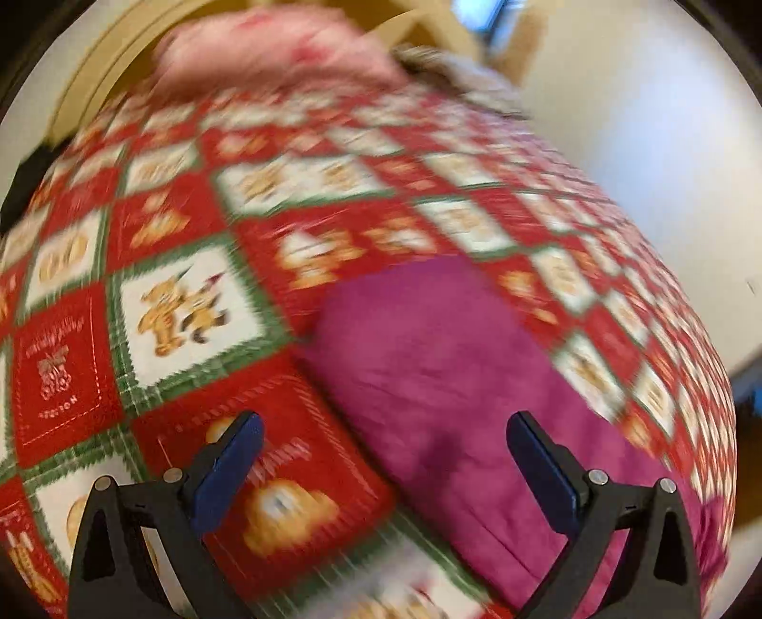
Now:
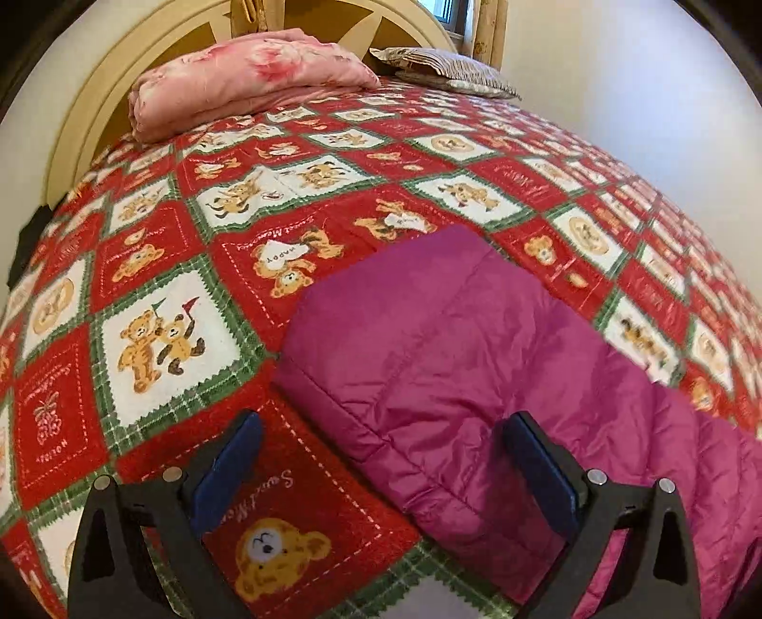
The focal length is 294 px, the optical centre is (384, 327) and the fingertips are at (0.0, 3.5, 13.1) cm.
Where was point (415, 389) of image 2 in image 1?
[416, 389]
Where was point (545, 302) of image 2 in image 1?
[516, 335]
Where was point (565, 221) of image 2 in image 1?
[546, 259]
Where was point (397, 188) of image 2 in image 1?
[406, 204]
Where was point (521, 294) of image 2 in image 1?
[498, 326]
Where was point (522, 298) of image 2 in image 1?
[498, 329]
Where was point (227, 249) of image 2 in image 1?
[252, 233]
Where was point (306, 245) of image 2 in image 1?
[324, 245]
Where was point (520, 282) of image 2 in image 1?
[498, 316]
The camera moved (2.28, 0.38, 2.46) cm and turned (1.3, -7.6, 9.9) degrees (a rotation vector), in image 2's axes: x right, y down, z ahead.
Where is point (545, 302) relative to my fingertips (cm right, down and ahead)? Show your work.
Same point in image 1: (516, 335)
Lens distortion: too large to triangulate
Depth by eye ≈ 13.9 cm
Right of the camera ≈ 8.6 cm
Down from the camera ≈ -1.3 cm
Offset = (right, down, depth) − fingertips = (8.6, -1.3, 13.9) − (0.0, 3.5, 13.1) = (8.6, -4.8, 0.8) cm
Would closing now pinch that exact spot? no
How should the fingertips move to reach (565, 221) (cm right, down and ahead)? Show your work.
Same point in image 1: (546, 259)
Lens distortion: too large to triangulate
Depth by eye ≈ 23.6 cm
Right of the camera ≈ 18.0 cm
Down from the camera ≈ -10.6 cm
Offset = (right, down, depth) − fingertips = (18.0, -10.6, 23.6) − (0.0, 3.5, 13.1) = (18.0, -14.1, 10.5) cm
Would closing now pinch that exact spot? no
